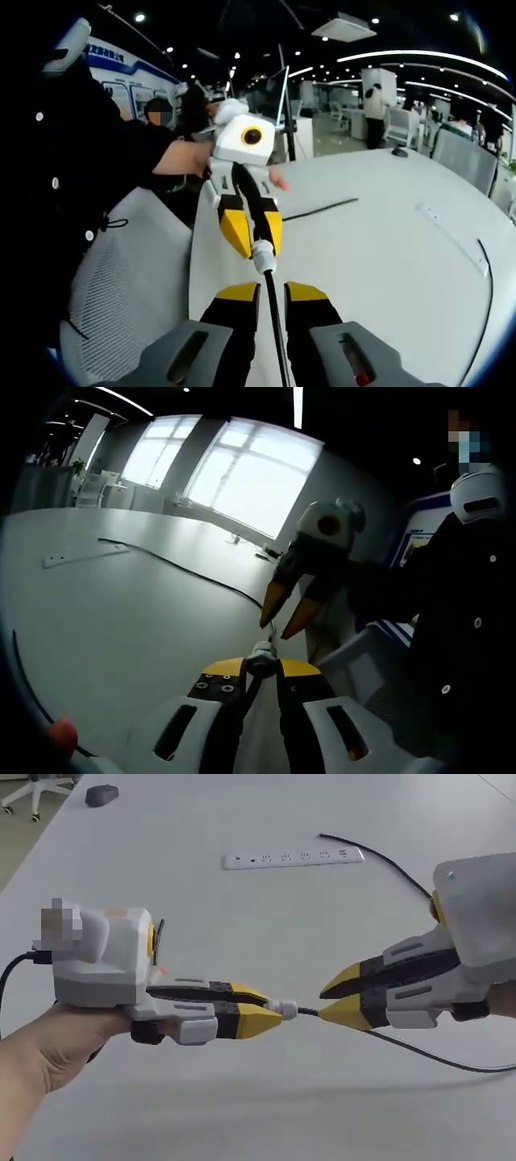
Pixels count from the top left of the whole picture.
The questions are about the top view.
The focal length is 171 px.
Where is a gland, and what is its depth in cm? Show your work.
Position in the image: (262, 256)
Edges: (251, 258), (274, 255)
Size in pixels = √((274 - 251)² + (258 - 255)²) = 23 px
Real size ≈ 2.0 cm
Distance from the camera = focal length · real size / size in pixels = 171 · 2.0 / 23 = 14.9 cm
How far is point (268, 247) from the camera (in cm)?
14.7
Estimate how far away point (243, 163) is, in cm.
22.0
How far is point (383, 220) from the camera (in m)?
0.329
